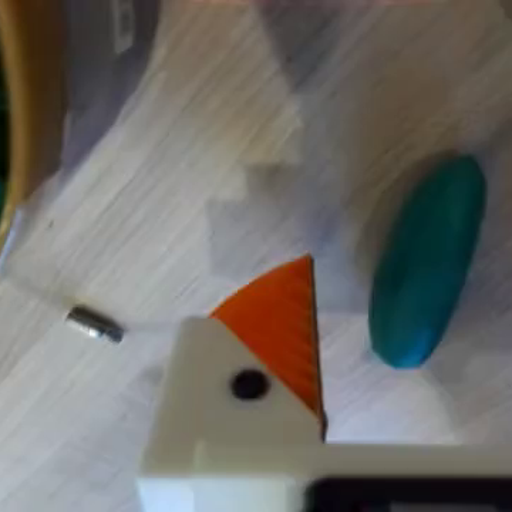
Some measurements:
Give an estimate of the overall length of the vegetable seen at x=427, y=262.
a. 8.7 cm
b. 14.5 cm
a
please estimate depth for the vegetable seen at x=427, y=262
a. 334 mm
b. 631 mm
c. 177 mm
c
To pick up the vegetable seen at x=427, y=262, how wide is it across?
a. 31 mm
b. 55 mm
a
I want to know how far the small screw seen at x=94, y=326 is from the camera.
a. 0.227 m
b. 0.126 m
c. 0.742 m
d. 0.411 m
a
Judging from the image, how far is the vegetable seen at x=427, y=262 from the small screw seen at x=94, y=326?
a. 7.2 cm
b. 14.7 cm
b
